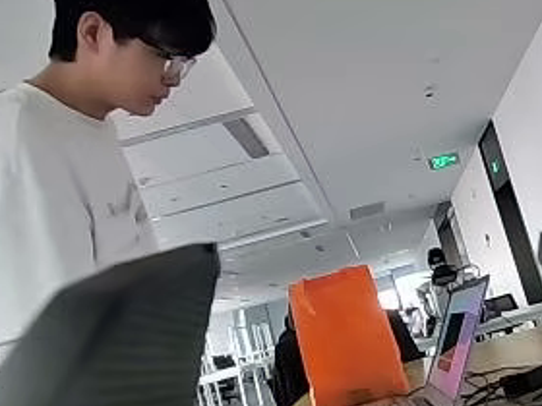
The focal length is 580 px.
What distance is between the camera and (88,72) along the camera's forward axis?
2.945 feet

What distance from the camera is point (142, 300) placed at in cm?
7.5

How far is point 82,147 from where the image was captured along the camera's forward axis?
88.4cm

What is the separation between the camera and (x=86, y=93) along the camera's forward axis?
0.906 metres

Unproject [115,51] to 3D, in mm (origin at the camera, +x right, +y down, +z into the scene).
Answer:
(-219, -216, 882)

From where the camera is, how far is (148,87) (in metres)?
0.902

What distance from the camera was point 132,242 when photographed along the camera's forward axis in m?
0.899

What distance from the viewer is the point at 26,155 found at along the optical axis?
0.837 meters

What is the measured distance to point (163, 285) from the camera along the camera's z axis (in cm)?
8.0

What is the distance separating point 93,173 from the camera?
88.3cm
